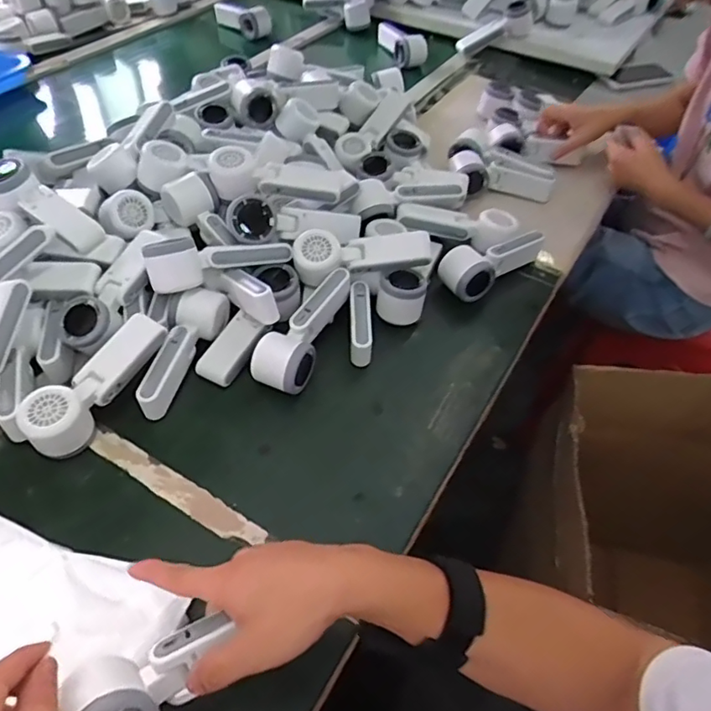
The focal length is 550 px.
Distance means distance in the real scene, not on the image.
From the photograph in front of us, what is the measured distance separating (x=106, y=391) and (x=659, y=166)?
798 mm

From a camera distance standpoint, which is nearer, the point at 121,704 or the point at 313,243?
the point at 121,704

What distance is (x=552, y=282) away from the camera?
2.524 ft

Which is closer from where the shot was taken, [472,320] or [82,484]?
[82,484]

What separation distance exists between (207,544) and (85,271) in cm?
34.9

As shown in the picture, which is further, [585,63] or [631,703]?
[585,63]

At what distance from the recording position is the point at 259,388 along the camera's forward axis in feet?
2.031

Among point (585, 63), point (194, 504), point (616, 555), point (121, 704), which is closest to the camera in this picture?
point (121, 704)

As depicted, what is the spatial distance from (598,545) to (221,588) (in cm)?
124.4

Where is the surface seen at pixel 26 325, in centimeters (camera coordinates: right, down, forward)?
(-36.5, -3.3, 61.2)

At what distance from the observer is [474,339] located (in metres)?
0.700

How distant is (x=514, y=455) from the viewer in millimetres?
1476

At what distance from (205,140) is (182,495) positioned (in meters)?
0.508

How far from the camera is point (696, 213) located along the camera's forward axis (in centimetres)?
83.0

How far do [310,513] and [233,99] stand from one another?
63.2 cm

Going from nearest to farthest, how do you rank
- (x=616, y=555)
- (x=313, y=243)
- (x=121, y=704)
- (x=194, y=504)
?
1. (x=121, y=704)
2. (x=194, y=504)
3. (x=313, y=243)
4. (x=616, y=555)

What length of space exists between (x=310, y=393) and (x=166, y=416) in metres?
0.157

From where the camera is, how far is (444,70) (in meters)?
1.205

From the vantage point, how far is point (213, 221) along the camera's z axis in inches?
27.60

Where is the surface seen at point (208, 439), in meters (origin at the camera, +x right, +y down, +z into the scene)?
(-0.154, 0.088, 0.579)

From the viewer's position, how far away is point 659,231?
3.080 ft

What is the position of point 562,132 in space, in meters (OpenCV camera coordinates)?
(0.351, -0.378, 0.937)

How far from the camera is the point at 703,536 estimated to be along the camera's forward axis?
3.817 ft
